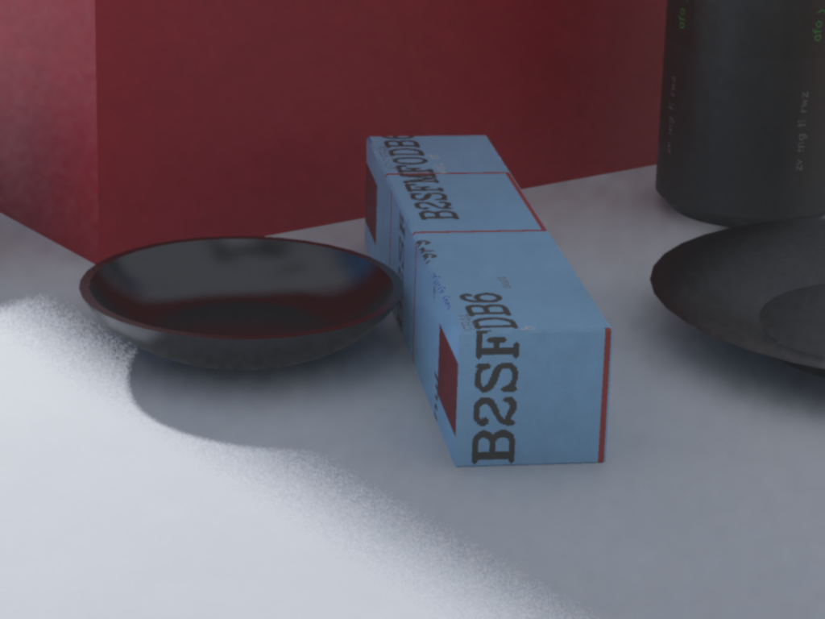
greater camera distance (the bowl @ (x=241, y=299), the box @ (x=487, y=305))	bowl
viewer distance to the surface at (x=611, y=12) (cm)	89.9
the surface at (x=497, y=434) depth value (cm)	64.0
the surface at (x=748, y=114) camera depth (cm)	83.8
